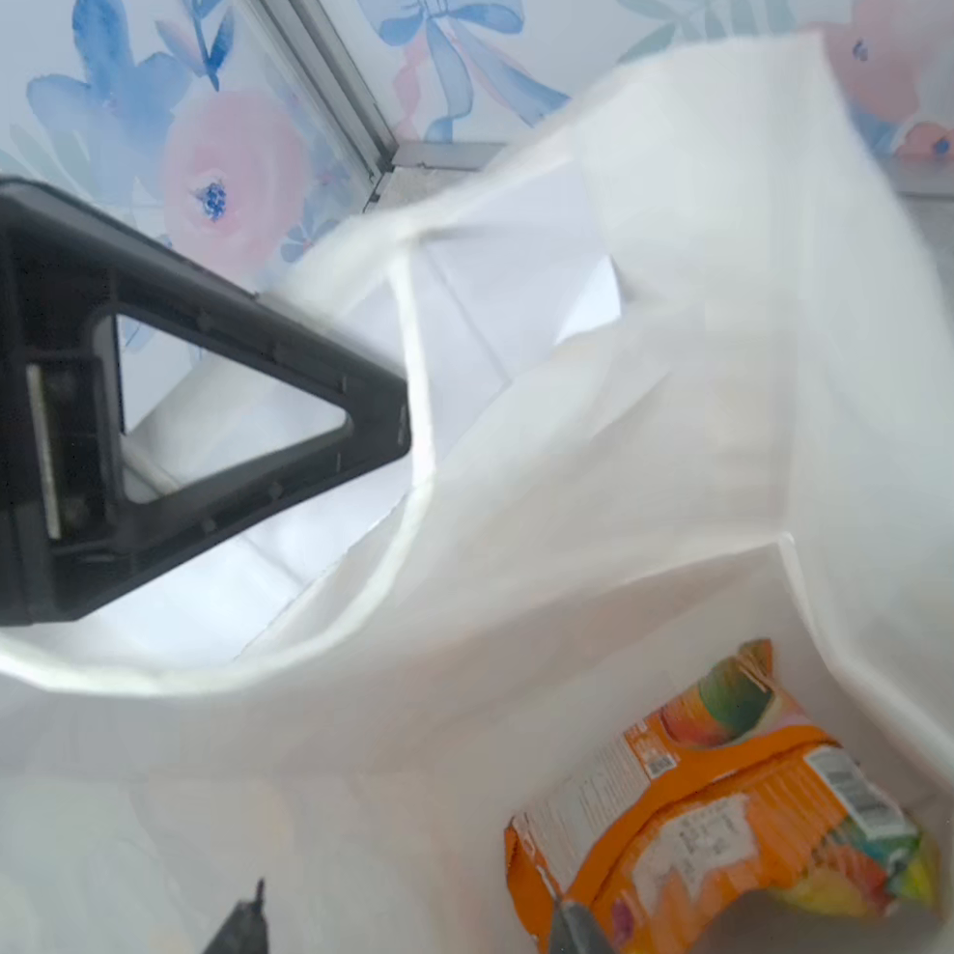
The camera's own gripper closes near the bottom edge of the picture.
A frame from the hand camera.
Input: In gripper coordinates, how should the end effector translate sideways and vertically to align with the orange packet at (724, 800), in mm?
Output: 105 mm right; 70 mm down
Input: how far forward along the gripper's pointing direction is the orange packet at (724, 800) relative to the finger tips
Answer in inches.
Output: ~3.7 in
